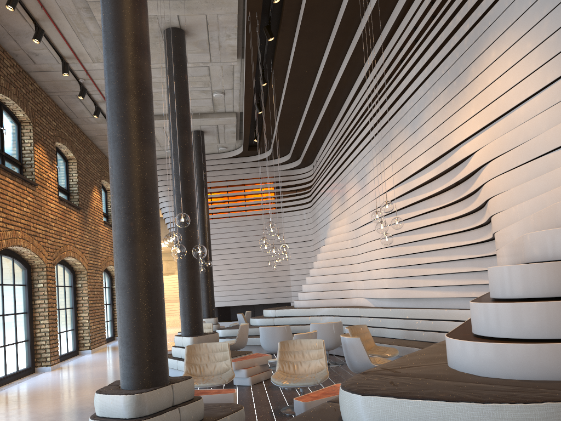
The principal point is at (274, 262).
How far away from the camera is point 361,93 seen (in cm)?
946

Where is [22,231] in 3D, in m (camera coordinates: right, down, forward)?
(-4.80, -0.59, 9.18)

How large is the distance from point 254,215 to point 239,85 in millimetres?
5975

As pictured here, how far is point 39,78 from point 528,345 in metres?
10.9

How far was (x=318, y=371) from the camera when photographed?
18.6ft

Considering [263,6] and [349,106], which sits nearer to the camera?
[263,6]

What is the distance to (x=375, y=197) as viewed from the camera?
870 cm

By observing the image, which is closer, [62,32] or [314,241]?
[62,32]

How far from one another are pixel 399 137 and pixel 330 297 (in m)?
4.46

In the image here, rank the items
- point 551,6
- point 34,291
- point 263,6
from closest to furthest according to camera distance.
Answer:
point 551,6 < point 263,6 < point 34,291

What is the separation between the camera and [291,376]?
565 cm

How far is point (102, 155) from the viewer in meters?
15.5

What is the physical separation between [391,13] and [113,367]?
8328 millimetres

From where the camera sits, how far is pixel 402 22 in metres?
7.07

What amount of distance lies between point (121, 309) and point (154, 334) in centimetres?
32

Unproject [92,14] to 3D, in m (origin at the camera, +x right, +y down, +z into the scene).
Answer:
(-3.02, -4.12, 8.03)

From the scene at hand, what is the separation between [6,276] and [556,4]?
30.8 ft

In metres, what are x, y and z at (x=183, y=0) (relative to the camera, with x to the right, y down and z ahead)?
(-1.43, -4.12, 7.59)

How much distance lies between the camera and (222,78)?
35.4 feet

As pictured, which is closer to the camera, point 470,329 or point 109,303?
point 470,329

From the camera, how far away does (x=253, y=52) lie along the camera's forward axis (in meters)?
9.29

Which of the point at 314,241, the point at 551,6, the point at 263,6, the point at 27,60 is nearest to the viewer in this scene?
the point at 551,6

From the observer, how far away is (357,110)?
9810 millimetres
